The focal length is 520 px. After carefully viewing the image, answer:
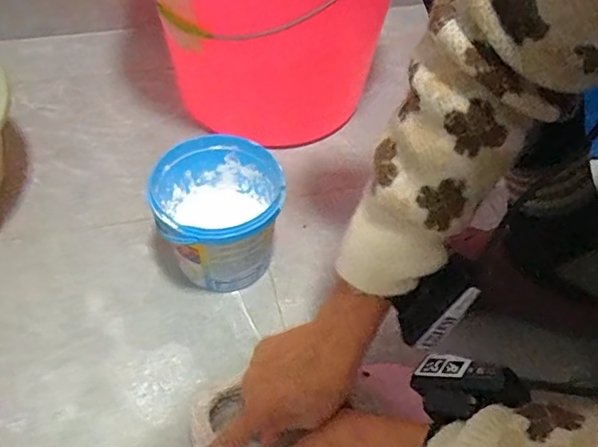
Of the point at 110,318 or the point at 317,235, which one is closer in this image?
the point at 110,318

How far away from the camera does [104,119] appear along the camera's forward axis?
74.3 centimetres

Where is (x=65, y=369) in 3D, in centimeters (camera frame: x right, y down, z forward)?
(-23.0, 14.4, 51.6)

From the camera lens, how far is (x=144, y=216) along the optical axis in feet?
2.099

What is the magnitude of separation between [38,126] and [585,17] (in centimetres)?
68.3

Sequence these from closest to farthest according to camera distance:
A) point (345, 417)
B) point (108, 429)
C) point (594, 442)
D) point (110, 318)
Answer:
point (594, 442) → point (345, 417) → point (108, 429) → point (110, 318)

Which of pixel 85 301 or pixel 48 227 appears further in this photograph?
pixel 48 227

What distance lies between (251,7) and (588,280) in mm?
445

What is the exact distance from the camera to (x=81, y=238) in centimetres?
61.6

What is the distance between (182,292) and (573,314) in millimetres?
407

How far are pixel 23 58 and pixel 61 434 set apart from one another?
59.7cm

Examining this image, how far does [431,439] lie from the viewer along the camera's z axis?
32.1 centimetres

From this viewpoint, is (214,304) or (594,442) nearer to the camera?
(594,442)

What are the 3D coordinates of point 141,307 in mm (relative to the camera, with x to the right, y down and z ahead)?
(-167, 90, 560)

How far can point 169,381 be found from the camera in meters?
0.513

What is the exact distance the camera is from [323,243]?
0.619 metres

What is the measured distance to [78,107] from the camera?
75.6 centimetres

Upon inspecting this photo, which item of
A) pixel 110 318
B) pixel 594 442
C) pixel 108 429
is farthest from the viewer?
pixel 110 318

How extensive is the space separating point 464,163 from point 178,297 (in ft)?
1.185

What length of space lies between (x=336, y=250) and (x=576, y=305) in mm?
256

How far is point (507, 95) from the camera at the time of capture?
0.943 feet

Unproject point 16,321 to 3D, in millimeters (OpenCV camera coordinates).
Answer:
(-292, 101, 543)

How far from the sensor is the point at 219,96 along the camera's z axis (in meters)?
0.677
